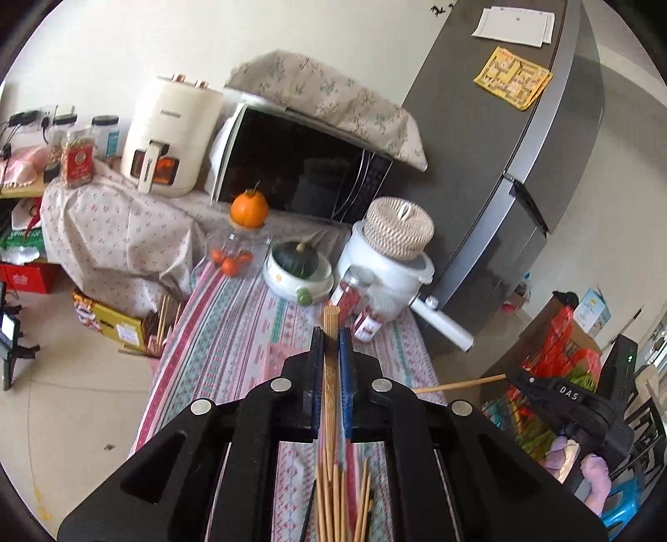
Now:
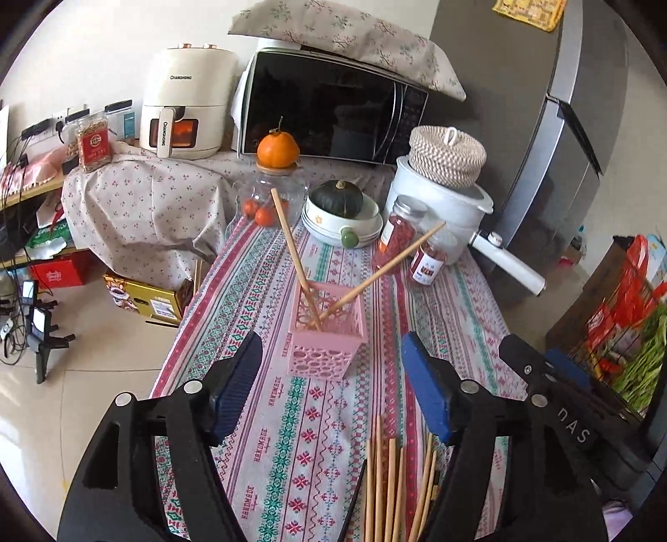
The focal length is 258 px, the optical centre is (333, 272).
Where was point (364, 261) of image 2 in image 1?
[315, 316]
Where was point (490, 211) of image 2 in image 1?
[429, 281]
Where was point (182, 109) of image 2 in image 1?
[167, 146]
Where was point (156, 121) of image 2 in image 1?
[141, 154]
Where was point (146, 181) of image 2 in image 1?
[125, 212]
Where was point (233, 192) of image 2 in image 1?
[203, 236]
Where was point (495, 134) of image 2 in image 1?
[448, 202]
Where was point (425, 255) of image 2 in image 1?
[368, 318]
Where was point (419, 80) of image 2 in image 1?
[387, 149]
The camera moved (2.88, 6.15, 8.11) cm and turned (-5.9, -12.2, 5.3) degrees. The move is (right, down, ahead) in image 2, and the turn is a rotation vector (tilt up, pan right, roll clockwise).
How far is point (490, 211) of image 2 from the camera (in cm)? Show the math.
Same point in image 1: (429, 281)
Lens distortion: too large to triangulate
Depth by eye: about 44.2 cm
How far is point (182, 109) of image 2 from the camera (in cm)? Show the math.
Same point in image 1: (167, 146)
Lens distortion: too large to triangulate
Depth by eye: about 43.9 cm
